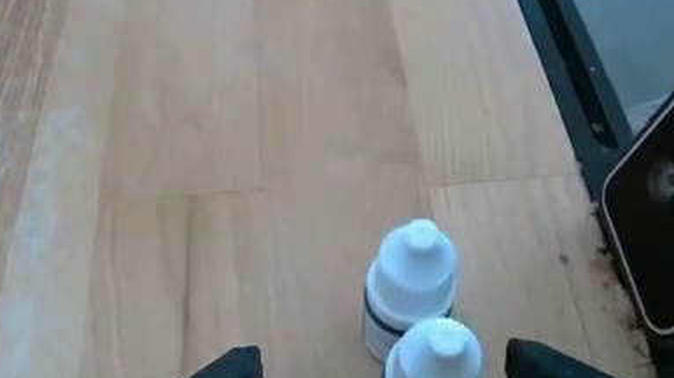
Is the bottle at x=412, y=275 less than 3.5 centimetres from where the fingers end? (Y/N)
Y
